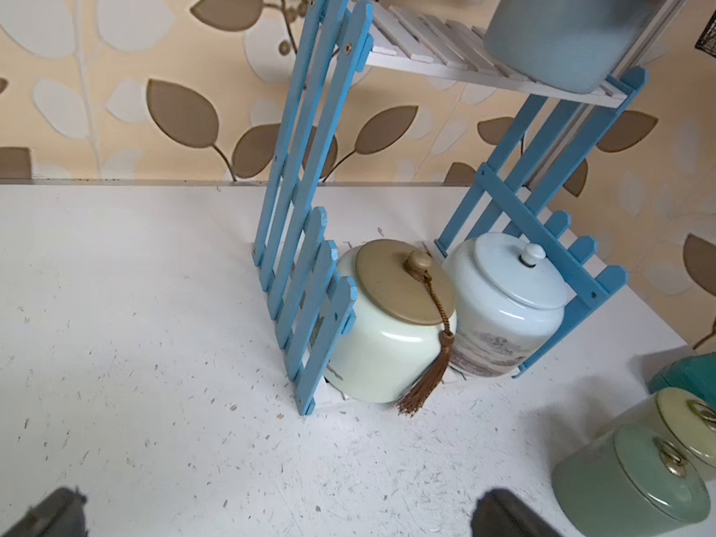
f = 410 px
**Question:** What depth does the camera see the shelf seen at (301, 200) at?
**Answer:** About 36.7 centimeters.

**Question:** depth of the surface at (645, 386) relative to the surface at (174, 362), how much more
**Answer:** About 26.2 centimeters.

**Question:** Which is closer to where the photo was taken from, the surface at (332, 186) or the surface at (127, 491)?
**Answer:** The surface at (127, 491).

